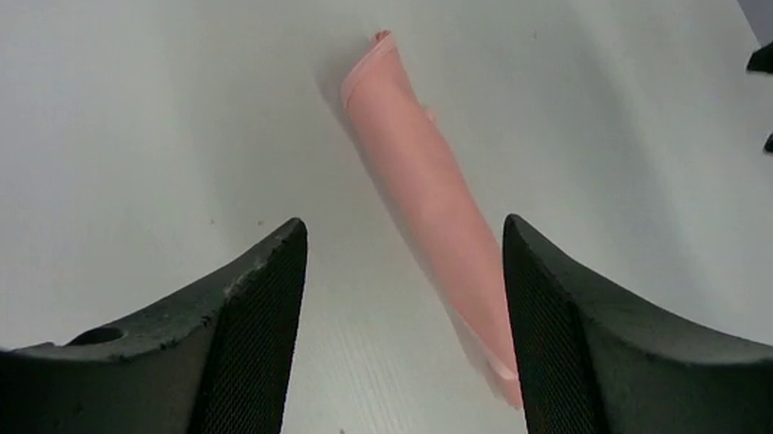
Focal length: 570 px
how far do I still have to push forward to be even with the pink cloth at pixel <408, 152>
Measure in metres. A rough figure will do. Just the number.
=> 0.16
